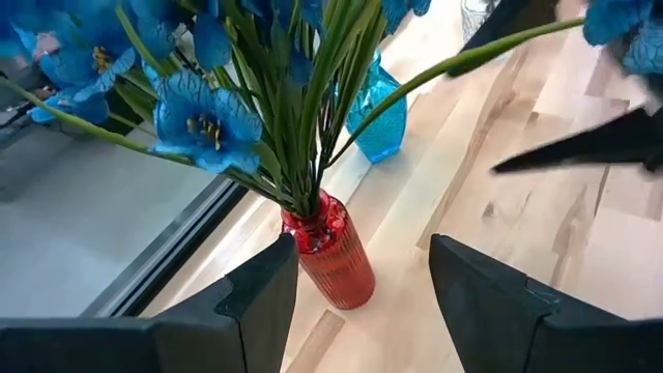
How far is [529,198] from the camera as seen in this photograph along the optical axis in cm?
33.1

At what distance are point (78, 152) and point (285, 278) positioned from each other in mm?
2876

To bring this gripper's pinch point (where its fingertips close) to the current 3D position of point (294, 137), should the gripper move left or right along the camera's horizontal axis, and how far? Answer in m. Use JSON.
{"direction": "left", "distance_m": 0.028}

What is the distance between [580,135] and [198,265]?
0.376m

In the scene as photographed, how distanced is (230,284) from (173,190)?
1.952 metres

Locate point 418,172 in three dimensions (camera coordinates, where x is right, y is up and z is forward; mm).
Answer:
(97, 20, 389)

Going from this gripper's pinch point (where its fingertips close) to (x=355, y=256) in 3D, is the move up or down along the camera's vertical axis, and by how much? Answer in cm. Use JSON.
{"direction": "down", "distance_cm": 3.3}

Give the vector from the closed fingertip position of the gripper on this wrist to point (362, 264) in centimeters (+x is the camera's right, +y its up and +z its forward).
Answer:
(1.3, -4.2, 16.6)

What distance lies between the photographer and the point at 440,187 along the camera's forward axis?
0.368m

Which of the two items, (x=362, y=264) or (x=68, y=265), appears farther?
(x=68, y=265)

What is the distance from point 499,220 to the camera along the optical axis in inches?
12.80

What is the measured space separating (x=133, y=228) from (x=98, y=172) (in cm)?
68.2

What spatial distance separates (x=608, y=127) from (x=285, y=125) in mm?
149

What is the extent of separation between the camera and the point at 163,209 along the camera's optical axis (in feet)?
5.739

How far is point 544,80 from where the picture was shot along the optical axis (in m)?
0.426

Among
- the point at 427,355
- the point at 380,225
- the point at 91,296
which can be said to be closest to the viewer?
the point at 427,355

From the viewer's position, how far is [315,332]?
306mm

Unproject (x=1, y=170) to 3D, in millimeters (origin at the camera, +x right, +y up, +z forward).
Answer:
(-2459, 142, 2455)

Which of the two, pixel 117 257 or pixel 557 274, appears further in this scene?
pixel 117 257

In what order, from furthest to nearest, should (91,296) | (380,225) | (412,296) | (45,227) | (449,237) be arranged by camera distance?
(45,227), (91,296), (380,225), (412,296), (449,237)

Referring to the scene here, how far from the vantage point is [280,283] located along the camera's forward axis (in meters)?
0.082

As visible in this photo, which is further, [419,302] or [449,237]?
[419,302]

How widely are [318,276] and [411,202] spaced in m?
0.156

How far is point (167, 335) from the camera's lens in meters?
0.038

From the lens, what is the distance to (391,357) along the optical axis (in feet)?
0.905

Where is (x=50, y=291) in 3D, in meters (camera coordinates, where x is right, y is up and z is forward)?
(-1.366, -0.491, 1.594)

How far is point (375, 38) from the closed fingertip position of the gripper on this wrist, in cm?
9.6
